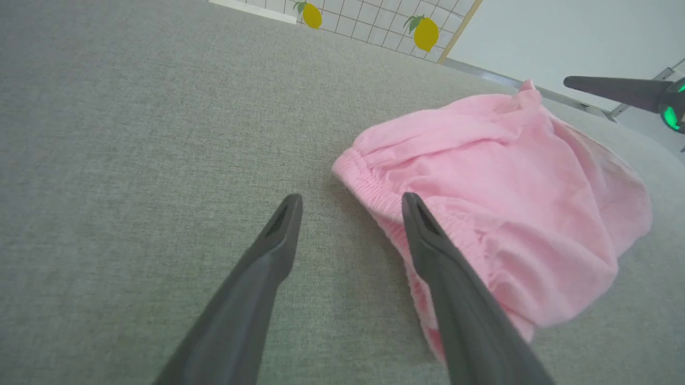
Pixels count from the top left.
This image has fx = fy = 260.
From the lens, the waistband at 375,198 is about 14 cm away.
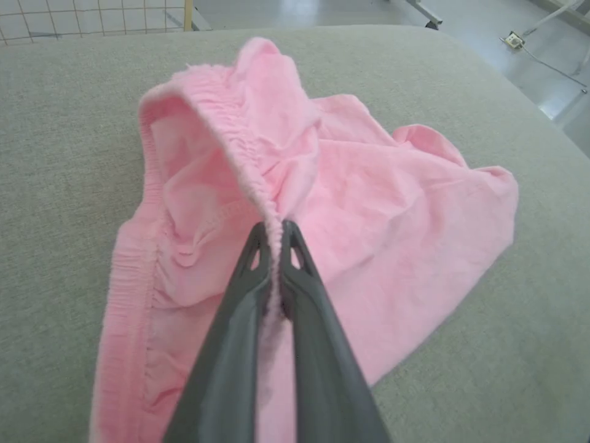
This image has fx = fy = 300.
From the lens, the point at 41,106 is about 18 cm away.
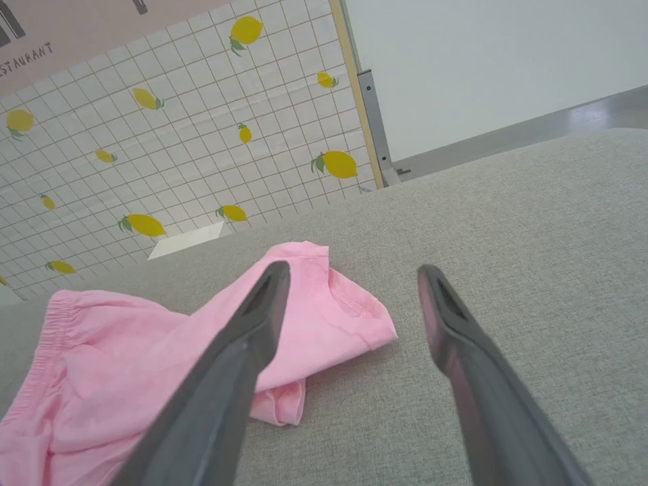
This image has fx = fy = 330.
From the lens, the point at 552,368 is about 18 cm away.
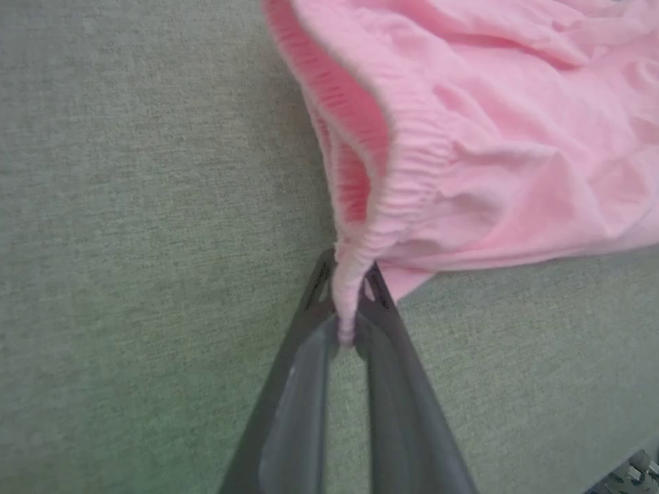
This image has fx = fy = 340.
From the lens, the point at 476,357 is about 14 cm away.
